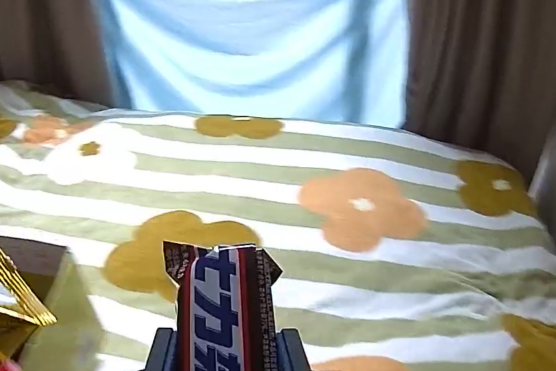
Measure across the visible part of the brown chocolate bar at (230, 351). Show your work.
Real size ≈ 2.8 cm
Endpoints: (177, 353), (276, 350)
Size in pixels = √((276 − 177)² + (353 − 350)²) = 99 px
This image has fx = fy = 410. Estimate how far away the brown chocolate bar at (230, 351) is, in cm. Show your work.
Depth = focal length × real size / size in pixels = 410 × 2.8 / 99 = 11.6 cm
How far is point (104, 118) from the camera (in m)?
1.329
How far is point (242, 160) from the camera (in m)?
1.032
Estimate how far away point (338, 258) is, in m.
0.773
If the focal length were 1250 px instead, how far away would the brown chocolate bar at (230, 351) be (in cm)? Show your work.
Depth = focal length × real size / size in pixels = 1250 × 2.8 / 99 = 35.4 cm
